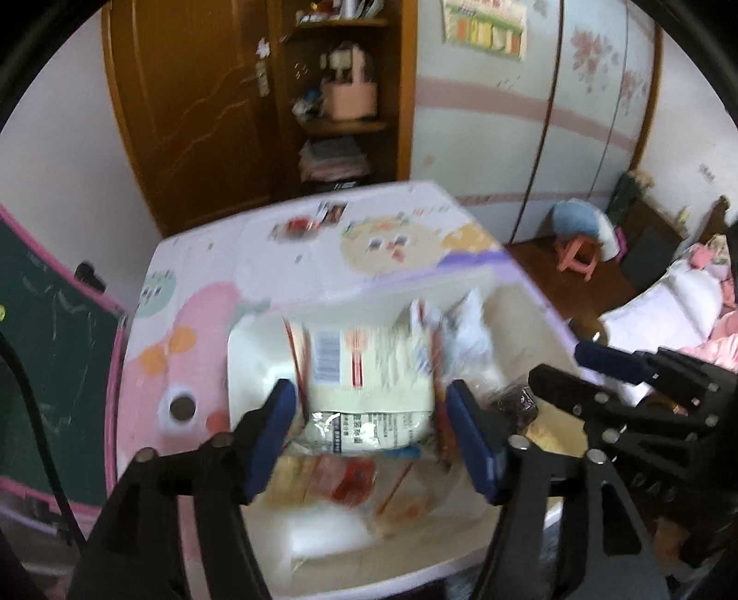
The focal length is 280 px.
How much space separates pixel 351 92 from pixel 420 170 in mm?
409

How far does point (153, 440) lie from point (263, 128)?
4.812 feet

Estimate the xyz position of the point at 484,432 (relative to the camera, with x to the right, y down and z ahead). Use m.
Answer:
(0.038, 0.039, 0.081)

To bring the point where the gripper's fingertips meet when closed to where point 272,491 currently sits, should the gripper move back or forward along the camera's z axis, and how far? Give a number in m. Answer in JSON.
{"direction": "forward", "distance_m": 0.065}

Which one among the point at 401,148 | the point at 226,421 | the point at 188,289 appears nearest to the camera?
the point at 226,421

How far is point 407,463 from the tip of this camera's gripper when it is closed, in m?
0.122

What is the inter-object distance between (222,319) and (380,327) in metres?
0.228

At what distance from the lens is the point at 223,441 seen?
0.071 m

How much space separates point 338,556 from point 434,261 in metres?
0.415

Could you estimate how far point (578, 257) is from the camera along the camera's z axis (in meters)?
1.389

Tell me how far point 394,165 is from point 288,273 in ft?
2.480

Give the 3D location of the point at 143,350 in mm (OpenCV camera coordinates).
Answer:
(-344, 58, 335)

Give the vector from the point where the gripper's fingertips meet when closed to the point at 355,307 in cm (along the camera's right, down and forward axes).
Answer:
(-1.1, -4.0, 15.3)

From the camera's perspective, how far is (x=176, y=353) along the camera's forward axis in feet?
1.093

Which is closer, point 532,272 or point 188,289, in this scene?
point 188,289

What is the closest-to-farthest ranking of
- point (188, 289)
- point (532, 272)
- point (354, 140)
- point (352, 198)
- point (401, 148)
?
1. point (188, 289)
2. point (352, 198)
3. point (401, 148)
4. point (354, 140)
5. point (532, 272)

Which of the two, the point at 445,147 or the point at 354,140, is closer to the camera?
the point at 445,147

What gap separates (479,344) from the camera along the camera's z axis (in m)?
0.282

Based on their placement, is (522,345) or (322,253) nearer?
(522,345)

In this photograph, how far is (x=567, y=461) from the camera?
0.206 ft

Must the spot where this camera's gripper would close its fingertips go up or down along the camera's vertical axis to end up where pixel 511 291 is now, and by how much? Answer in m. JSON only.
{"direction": "up", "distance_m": 0.060}

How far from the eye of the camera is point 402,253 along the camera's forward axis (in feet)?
1.466

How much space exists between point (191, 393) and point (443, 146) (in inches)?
43.80

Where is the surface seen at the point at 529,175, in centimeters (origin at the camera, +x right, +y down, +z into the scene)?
(83.6, -70.3, 116.0)

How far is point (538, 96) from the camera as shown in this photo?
80.5 cm

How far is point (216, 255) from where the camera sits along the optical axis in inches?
18.15

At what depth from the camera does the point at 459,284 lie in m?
0.302
